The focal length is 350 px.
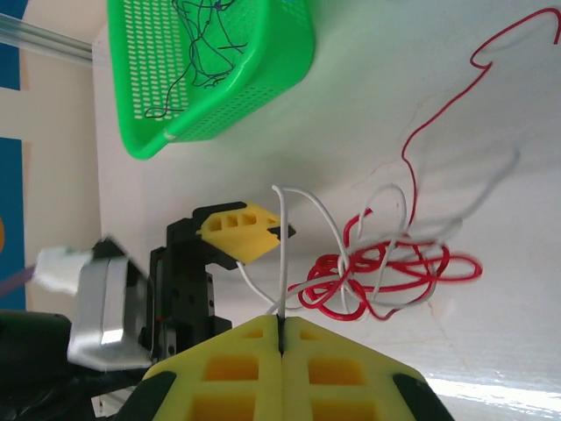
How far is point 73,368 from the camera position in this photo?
0.220 m

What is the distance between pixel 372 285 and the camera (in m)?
0.279

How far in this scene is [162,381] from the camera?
0.061 metres

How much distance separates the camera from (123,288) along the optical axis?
16.1 centimetres

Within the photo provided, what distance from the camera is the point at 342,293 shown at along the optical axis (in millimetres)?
296

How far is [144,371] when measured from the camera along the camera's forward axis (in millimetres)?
225

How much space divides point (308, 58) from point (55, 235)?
0.666m

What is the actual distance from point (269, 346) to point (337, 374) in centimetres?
1.5

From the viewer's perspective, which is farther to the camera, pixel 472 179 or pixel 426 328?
pixel 426 328

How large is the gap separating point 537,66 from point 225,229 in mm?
218

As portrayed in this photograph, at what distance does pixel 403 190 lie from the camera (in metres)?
0.263

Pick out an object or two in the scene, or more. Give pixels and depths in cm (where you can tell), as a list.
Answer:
- cables [377, 267]
- green basket [263, 83]: 29.8 cm

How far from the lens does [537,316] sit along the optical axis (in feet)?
0.667

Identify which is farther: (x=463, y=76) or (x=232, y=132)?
(x=232, y=132)

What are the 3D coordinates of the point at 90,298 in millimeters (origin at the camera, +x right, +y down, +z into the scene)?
(-86, 40, 157)

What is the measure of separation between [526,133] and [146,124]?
37.5cm

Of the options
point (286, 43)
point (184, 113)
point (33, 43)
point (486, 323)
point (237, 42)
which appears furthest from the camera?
point (33, 43)

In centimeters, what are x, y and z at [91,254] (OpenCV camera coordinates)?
(-9.5, 2.2, 17.3)
